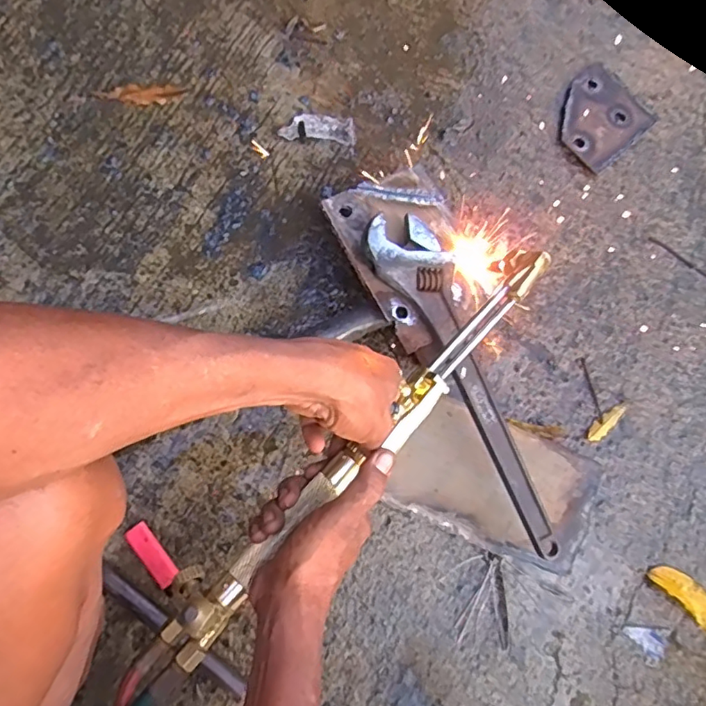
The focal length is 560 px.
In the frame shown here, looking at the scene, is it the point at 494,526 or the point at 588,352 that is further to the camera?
the point at 588,352

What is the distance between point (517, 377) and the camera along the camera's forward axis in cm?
63.6

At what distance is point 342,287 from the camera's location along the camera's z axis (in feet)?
2.100

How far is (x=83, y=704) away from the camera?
20.45 inches

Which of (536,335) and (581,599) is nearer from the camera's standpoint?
(581,599)

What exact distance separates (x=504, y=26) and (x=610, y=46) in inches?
5.53

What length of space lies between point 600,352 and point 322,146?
41.0cm

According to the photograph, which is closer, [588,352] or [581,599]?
[581,599]

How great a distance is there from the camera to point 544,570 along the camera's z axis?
0.586 metres

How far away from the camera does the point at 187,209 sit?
643 mm

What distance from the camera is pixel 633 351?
2.137ft

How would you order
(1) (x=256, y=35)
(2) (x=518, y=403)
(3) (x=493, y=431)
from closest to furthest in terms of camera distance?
(3) (x=493, y=431) → (2) (x=518, y=403) → (1) (x=256, y=35)

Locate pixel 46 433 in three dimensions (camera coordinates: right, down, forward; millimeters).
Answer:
(-128, 34, 232)

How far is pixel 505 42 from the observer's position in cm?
72.1

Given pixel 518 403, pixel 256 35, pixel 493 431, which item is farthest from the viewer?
pixel 256 35

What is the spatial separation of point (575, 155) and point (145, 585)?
69.3cm

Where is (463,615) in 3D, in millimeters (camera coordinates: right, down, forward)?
(113, 270, 573)

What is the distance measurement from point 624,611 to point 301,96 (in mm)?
687

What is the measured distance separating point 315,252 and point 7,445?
0.462m

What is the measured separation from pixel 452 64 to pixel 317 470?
1.807 ft

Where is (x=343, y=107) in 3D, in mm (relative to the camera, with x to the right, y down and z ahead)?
(-12, -304, 688)

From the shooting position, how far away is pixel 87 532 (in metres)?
0.276

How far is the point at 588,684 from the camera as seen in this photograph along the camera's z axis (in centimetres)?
56.7
